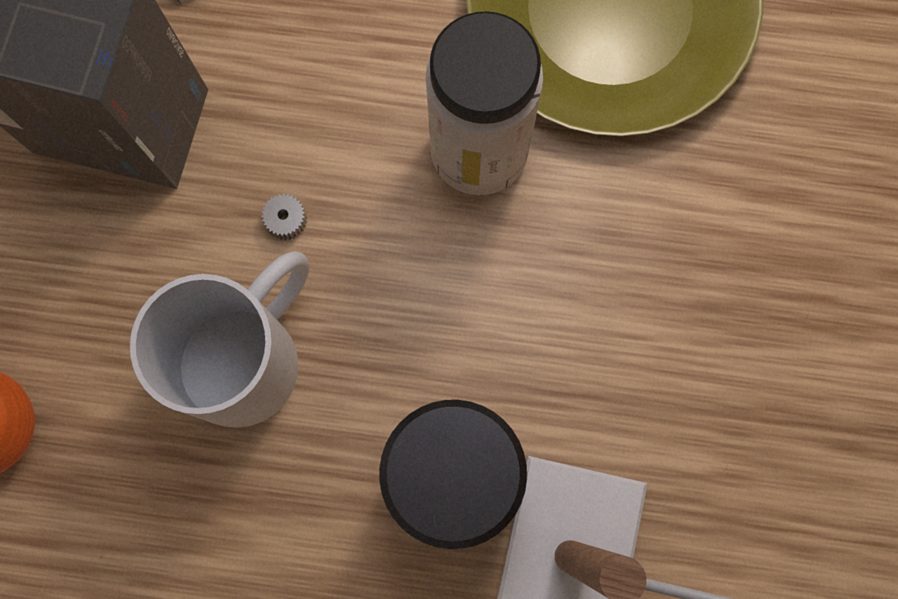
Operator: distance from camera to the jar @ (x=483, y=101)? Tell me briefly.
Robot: 549mm, roughly.
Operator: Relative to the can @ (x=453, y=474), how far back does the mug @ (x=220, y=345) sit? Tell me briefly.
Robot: Something like 120mm.
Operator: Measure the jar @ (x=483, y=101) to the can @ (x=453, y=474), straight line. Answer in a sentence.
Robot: I'd say 186mm.
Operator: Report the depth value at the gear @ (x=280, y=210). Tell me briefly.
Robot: 673mm or so.
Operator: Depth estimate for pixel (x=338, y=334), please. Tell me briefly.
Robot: Somewhere near 671mm.
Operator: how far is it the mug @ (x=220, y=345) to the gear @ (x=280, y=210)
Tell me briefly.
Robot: Around 90mm.
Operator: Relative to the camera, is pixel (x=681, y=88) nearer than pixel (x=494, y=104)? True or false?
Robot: false
